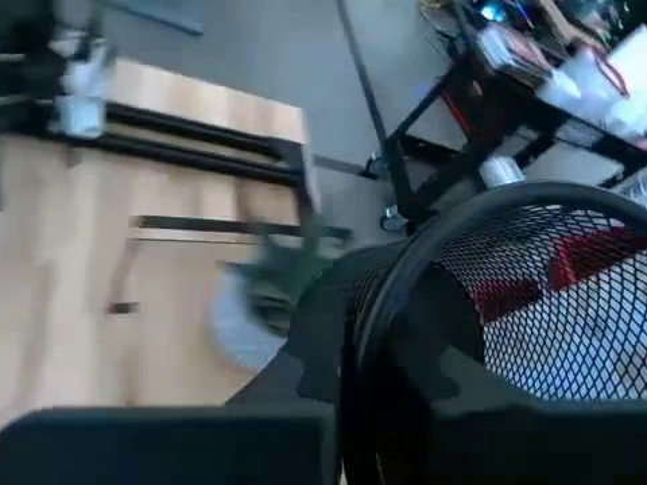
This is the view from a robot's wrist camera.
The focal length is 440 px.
| closest between the spot at pixel (379,115) and the spot at pixel (489,135) | the spot at pixel (489,135) |
| the spot at pixel (365,171) camera distance | 1.82 m |
| larger camera distance the spot at pixel (169,357) or the spot at pixel (467,371) | the spot at pixel (169,357) |
| distance from camera to the spot at pixel (392,233) | 1.71 m |
| estimated depth of the spot at pixel (578,373) | 0.15 m |
